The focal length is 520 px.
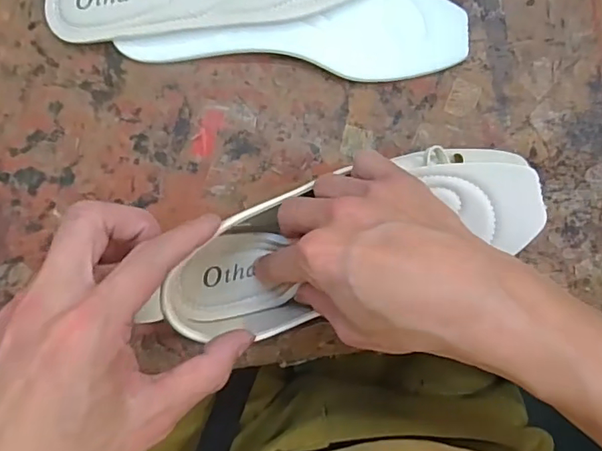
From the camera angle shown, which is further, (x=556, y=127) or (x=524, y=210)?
(x=556, y=127)

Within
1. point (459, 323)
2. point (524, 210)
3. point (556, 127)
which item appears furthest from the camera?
point (556, 127)

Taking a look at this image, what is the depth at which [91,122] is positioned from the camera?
1.247 ft

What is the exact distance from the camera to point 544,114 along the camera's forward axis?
353mm

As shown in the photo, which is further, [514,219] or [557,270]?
[557,270]

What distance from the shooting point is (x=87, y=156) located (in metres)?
0.38

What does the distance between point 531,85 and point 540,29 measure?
0.145 ft

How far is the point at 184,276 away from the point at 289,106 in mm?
134

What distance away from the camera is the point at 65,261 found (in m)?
0.26

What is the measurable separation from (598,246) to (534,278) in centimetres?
14.6

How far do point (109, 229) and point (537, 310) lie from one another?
0.690ft

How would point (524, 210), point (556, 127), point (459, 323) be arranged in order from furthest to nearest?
1. point (556, 127)
2. point (524, 210)
3. point (459, 323)

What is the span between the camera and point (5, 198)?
1.264 feet

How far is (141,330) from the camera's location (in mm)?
379

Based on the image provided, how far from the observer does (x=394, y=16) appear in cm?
35.5

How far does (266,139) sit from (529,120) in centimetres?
19.2

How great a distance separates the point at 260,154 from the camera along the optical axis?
1.225ft

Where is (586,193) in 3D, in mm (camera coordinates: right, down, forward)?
(210, -23, 352)

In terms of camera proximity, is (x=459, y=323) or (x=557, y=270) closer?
(x=459, y=323)

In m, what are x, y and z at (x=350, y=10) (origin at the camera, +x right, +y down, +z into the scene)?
(0.036, -0.154, 0.355)

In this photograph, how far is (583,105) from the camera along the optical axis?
348 mm

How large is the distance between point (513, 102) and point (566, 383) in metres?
0.21

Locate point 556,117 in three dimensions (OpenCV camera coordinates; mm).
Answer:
(189, -79, 351)
